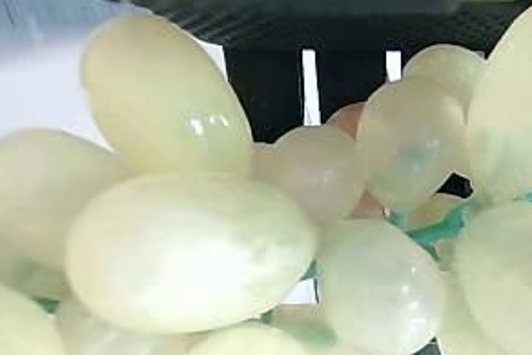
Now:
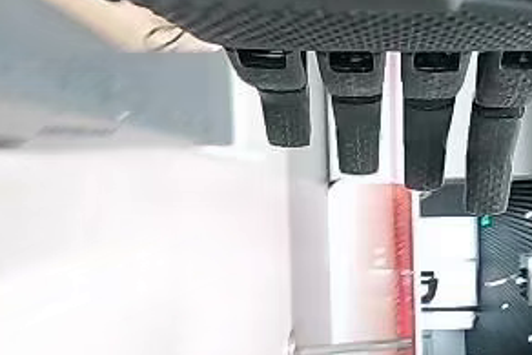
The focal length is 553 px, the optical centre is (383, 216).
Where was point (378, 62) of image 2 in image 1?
on the gripper
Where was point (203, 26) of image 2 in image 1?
on the gripper
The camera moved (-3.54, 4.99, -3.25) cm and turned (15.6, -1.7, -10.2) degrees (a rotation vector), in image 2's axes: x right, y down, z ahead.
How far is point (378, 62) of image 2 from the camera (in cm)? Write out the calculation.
Match in image 1: it moves with the camera, so can't triangulate
Estimated depth ≈ 12.9 cm
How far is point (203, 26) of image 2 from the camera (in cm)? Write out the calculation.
Match in image 1: it moves with the camera, so can't triangulate
Estimated depth ≈ 7.7 cm
